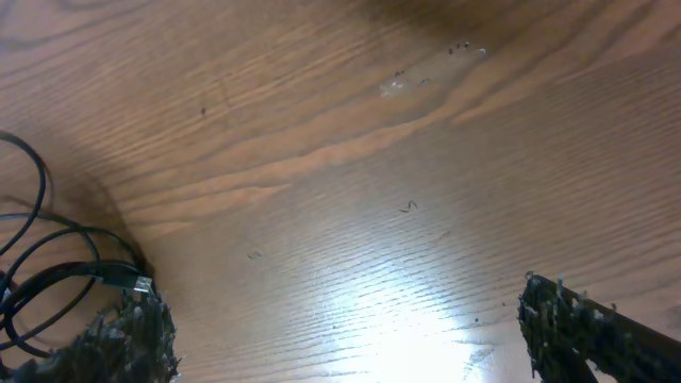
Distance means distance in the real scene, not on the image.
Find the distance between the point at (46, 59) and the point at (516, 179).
44.7 centimeters
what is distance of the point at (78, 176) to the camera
34.5 centimeters
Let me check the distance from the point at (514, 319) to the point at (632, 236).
23.2 centimeters
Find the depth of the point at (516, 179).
26.0 centimeters
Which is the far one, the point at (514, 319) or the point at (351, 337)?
the point at (351, 337)
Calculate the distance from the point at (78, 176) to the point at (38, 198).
5.1 centimeters
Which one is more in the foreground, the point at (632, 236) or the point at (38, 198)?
the point at (632, 236)
